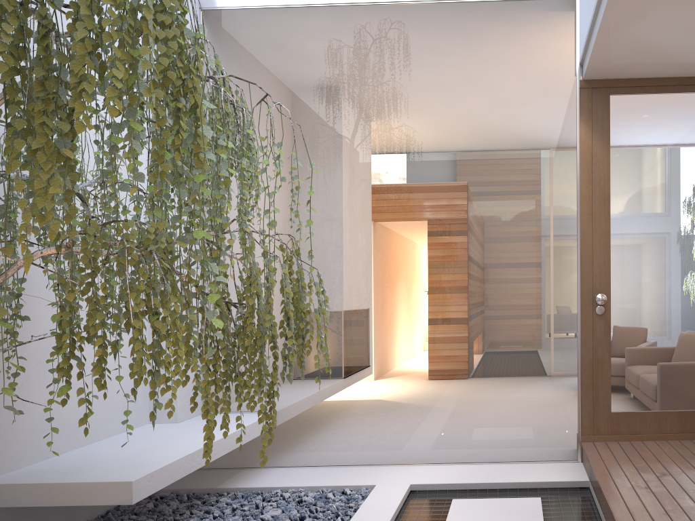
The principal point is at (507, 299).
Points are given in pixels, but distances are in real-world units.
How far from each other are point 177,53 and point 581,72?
9.82 ft

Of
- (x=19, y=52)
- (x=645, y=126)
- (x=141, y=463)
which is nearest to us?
(x=19, y=52)

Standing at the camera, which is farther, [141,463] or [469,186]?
[469,186]

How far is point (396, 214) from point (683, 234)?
1.96 meters

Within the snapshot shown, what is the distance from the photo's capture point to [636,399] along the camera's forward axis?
12.8 feet

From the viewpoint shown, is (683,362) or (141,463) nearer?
(141,463)

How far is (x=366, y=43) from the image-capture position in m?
3.90

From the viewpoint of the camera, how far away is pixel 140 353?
1.44 m

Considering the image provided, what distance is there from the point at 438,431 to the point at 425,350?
561 millimetres

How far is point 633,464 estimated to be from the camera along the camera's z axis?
3.36m

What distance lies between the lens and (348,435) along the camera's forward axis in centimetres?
392

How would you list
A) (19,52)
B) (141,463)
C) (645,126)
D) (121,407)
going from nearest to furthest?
(19,52)
(141,463)
(121,407)
(645,126)

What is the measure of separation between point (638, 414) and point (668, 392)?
256mm

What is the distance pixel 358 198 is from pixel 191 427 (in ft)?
5.82

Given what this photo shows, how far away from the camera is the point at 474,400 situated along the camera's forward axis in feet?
12.8

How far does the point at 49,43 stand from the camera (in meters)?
1.12

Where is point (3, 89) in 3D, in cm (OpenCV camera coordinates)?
(-107, -44, 120)

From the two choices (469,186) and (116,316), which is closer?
(116,316)

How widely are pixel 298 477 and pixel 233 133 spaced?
89.7 inches

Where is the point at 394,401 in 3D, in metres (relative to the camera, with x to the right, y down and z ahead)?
(-0.76, 0.70, 3.91)

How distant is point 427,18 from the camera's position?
3.89m

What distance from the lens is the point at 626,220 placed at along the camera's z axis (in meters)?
3.88

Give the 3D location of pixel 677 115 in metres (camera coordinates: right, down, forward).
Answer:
(1.13, -1.25, 3.87)
